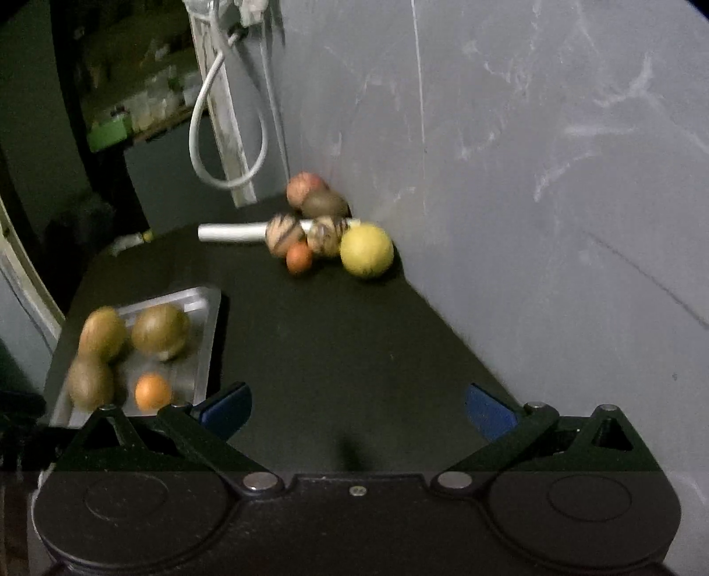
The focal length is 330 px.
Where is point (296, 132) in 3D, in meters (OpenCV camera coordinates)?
(-0.120, -0.322, 0.553)

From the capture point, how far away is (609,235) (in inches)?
4.70

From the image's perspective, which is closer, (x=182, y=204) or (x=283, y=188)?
(x=283, y=188)

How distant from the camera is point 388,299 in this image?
0.323 metres

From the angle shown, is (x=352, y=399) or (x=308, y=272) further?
(x=308, y=272)

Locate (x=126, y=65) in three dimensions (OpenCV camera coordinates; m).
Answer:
(-1.292, -1.320, 1.118)

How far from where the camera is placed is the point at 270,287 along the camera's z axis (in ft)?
1.174

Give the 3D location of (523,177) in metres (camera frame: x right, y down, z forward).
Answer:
(0.090, -0.070, 0.158)

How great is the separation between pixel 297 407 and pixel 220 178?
1048 millimetres

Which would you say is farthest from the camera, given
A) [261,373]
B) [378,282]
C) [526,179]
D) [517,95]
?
[378,282]

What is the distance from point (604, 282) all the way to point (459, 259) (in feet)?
0.419

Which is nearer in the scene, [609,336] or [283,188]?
[609,336]

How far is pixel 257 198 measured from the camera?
2.614 feet

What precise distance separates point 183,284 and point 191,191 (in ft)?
2.668

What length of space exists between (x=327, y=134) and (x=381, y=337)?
0.971 feet

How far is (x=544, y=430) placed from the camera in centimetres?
7.3

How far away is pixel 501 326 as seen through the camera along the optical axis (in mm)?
226

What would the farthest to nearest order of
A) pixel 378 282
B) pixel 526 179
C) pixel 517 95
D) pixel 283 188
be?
pixel 283 188, pixel 378 282, pixel 526 179, pixel 517 95

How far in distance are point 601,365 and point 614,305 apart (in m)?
0.038

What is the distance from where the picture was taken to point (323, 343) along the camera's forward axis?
0.290 m

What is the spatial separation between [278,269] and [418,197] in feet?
0.623

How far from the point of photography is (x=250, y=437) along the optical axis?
0.738 feet

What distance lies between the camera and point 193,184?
1002 mm
